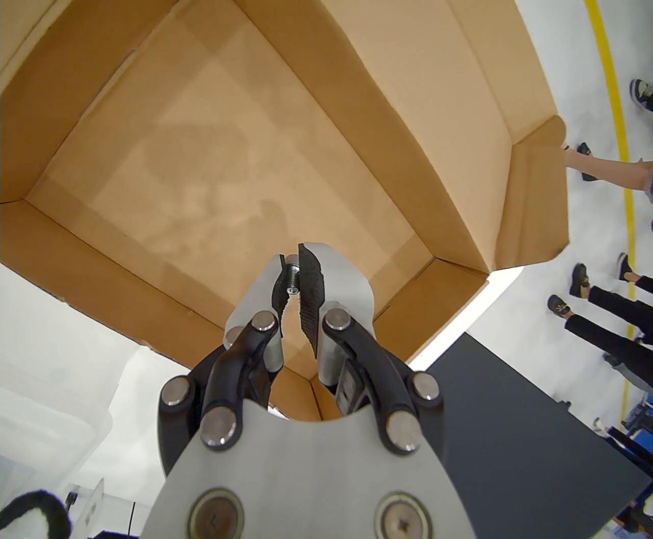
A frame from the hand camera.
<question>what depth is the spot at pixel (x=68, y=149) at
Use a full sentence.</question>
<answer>Along the camera's viewing axis, the spot at pixel (x=68, y=149) is 16.1 cm out.</answer>
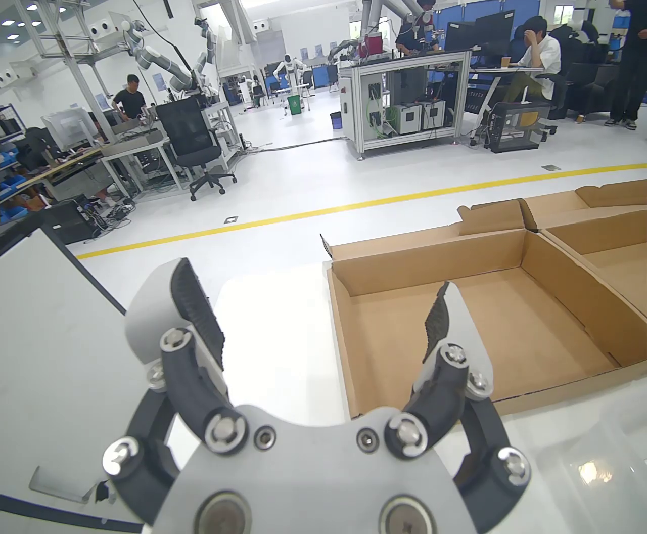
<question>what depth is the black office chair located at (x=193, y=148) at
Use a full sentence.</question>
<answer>Along the camera's viewing axis, the black office chair located at (x=193, y=148) is 283.6 cm out.</answer>
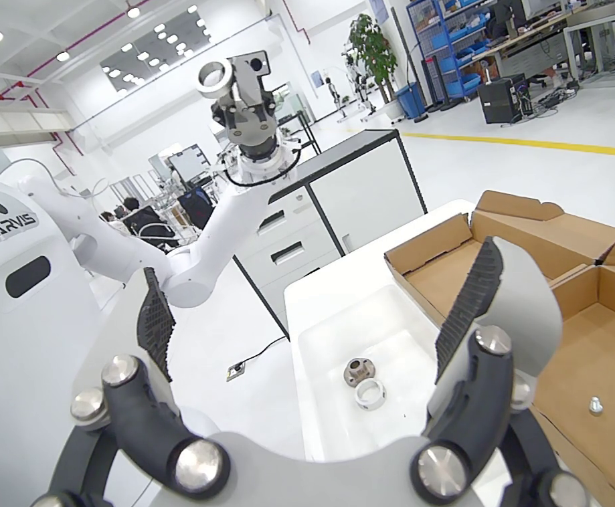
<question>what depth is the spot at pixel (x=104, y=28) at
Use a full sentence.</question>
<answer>Along the camera's viewing axis, the spot at pixel (x=104, y=28) is 587.2 cm out.</answer>
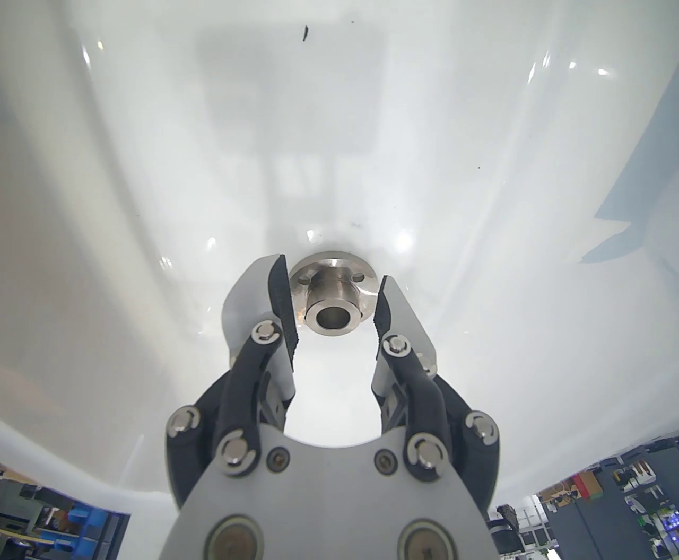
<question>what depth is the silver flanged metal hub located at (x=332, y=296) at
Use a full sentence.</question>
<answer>Along the camera's viewing axis, the silver flanged metal hub located at (x=332, y=296) is 12.8 cm out.</answer>
